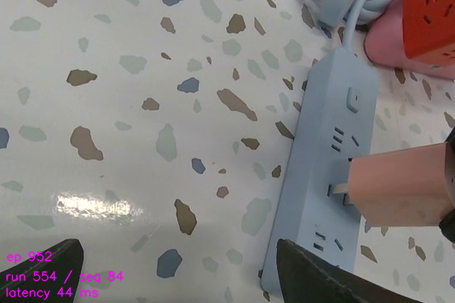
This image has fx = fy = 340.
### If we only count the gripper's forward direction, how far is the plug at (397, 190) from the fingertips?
0.022 metres

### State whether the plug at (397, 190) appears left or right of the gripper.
right

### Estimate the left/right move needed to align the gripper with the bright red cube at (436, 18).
0.177 metres right

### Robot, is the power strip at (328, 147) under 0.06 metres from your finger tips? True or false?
false

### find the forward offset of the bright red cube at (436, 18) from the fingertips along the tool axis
0.164 metres

